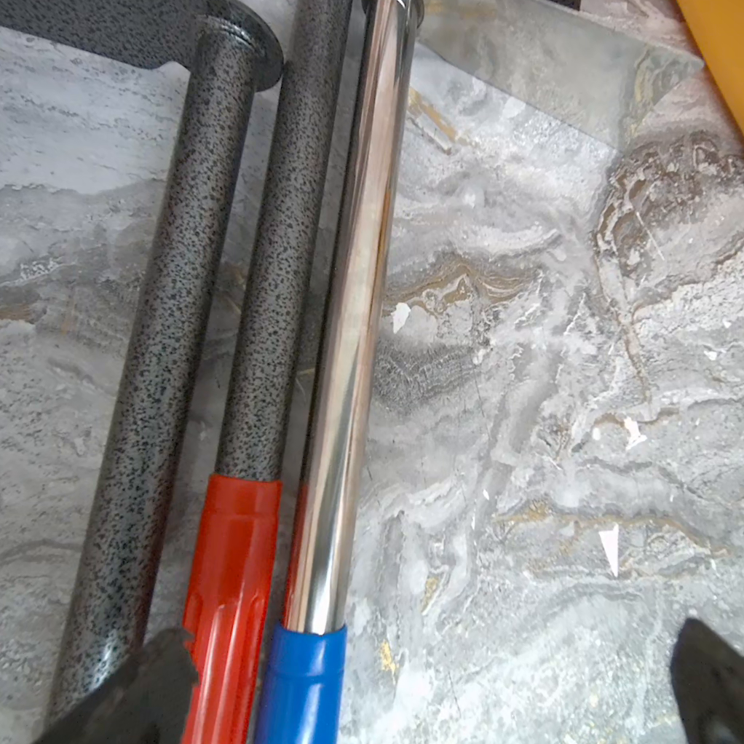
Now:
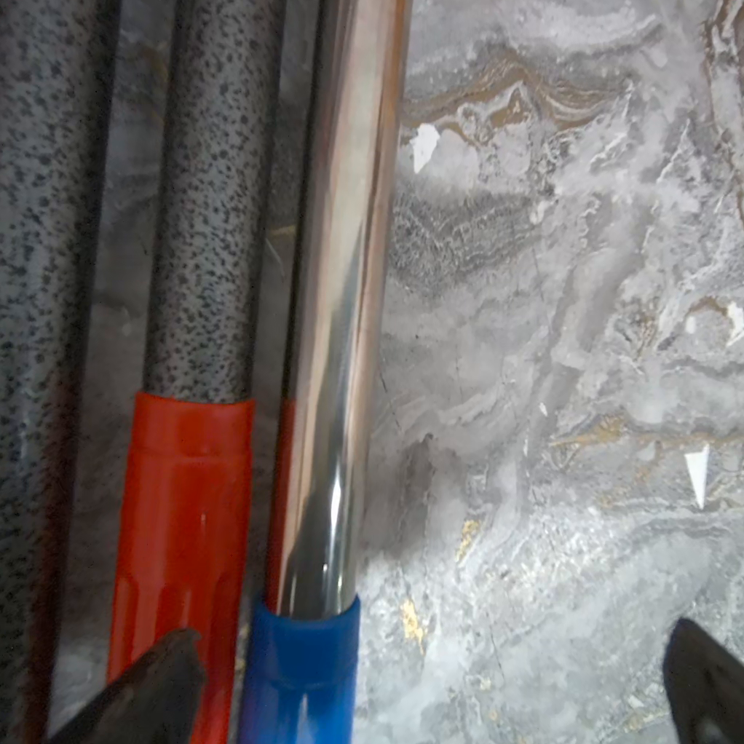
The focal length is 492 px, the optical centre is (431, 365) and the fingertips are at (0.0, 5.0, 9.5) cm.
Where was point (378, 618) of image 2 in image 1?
[361, 652]
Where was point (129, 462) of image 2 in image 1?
[203, 518]
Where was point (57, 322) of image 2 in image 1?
[172, 430]
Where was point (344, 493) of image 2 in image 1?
[339, 544]
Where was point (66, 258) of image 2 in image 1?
[181, 392]
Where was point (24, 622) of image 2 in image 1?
[130, 621]
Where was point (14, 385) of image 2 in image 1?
[146, 467]
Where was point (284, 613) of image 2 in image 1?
[296, 628]
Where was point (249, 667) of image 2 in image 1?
[268, 670]
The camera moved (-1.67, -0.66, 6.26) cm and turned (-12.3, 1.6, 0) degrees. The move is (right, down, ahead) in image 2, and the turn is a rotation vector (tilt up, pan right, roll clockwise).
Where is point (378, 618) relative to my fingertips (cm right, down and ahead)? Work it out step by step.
Match in image 1: (361, 652)
Lens distortion: small
Corrected for the turn = (361, 652) rotated by (12.3, -1.6, 0) degrees = (354, 525)
Disparity in y = 525 - 618 = -93 px
Pixels from centre = 525 - 365 = 160 px
Depth = (focal length * move down - pixels from centre * move ahead) / disparity = (492 * (-0.66) - 160 * 6.26) / (-93) = (-324.72 - 1001.6) / (-93) = -1326.32 / (-93) = 14.3 cm
Right of the camera: about -1.5 cm
Down from the camera: about 6.8 cm
From the fingertips = (right, down, depth) - fingertips = (-1.5, 6.8, 14.3) - (0.0, 5.0, 9.5) = (-1.5, 1.8, 4.8) cm
Between the fingers? no
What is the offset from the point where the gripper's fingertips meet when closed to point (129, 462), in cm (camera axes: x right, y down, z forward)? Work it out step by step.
Match in image 1: (203, 518)
Lens distortion: small
Corrected for the turn = (203, 518) rotated by (12.3, -1.6, 0) degrees = (196, 409)
Disparity in x = 196 - 129 = 67 px
Pixels from centre = 196 - 431 = -235 px
Depth = (focal length * move right - pixels from centre * move ahead) / disparity = (492 * (-1.67) - (-235) * 6.26) / 67 = (-821.64 - (-1471.1)) / 67 = 649.46 / 67 = 9.7 cm
Right of the camera = (x - centre x) * depth / focal length = (129 - 431) * 9.7 / 492 = -6.0 cm
Down from the camera = (y - centre y) * depth / focal length = (462 - 365) * 9.7 / 492 = 1.9 cm
From the fingertips = (right, down, depth) - fingertips = (-6.0, 1.9, 9.7) - (0.0, 5.0, 9.5) = (-6.0, -3.1, 0.2) cm
Between the fingers? no
